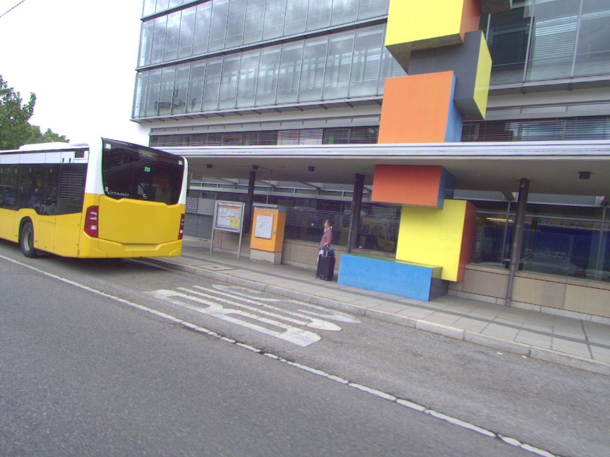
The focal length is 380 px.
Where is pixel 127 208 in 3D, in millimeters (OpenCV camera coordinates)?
(-4178, -454, 8943)

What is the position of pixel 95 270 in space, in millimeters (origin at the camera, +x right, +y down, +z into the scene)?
(-5154, 1009, 9340)

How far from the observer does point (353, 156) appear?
977 cm

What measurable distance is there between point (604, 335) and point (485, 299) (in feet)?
9.56

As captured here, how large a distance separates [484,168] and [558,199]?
5610 millimetres

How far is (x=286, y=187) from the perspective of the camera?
1881 centimetres

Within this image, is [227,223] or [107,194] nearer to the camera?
[107,194]

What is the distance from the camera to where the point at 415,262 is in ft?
32.9

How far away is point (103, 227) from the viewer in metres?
8.58

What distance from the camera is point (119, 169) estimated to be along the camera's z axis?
8683mm

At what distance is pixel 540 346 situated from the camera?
585cm

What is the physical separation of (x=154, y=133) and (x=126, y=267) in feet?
55.2

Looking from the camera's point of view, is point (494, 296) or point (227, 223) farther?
point (227, 223)

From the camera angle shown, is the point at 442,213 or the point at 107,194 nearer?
the point at 107,194

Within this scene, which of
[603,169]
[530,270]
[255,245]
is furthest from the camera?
[255,245]

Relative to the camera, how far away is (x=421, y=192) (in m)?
9.42

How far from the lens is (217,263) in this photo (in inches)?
457

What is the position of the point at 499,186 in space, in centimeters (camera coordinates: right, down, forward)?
(572, -119, 1099)

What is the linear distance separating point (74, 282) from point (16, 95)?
22025 millimetres

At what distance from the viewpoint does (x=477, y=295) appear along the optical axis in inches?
393

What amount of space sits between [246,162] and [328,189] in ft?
19.2

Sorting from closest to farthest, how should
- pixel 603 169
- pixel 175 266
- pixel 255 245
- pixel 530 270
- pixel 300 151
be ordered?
pixel 603 169, pixel 530 270, pixel 175 266, pixel 300 151, pixel 255 245

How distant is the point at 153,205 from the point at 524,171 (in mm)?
8933
